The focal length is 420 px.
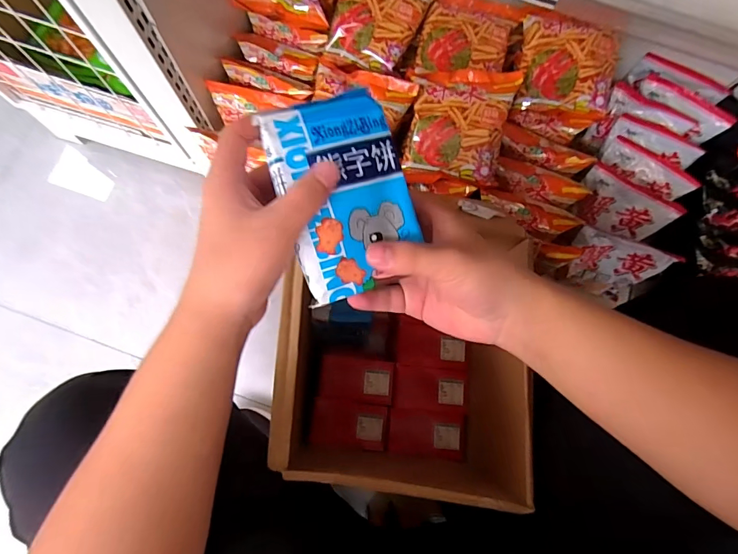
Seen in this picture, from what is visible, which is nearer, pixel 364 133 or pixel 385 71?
pixel 364 133

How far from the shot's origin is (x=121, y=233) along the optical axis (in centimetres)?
79.7

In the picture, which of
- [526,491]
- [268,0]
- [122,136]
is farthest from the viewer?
[122,136]

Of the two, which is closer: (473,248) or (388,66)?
(473,248)

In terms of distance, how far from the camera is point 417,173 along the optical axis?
1.880 ft

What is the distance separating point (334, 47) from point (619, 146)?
0.44m

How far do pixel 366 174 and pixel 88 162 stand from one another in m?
0.80

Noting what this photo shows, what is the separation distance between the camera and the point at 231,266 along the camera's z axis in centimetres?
25.7

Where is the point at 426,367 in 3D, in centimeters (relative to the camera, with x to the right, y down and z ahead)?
(8.1, 13.1, 60.4)

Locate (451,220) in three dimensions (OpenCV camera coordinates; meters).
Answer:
(0.061, -0.042, 0.315)

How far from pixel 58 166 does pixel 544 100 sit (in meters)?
0.89

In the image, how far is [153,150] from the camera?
738 millimetres

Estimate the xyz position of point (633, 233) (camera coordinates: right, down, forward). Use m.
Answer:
(0.387, -0.064, 0.628)

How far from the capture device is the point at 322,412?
571mm

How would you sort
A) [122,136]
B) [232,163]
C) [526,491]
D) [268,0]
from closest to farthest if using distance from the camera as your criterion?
[232,163]
[526,491]
[268,0]
[122,136]

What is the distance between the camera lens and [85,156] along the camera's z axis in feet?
2.71

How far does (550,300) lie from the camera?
0.29 metres

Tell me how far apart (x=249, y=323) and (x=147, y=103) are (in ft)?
1.50

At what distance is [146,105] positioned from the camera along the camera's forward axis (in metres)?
0.58

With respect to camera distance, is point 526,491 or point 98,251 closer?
point 526,491

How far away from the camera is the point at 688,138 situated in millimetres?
628

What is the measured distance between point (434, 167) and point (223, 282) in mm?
380

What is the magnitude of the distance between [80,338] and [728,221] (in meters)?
1.07
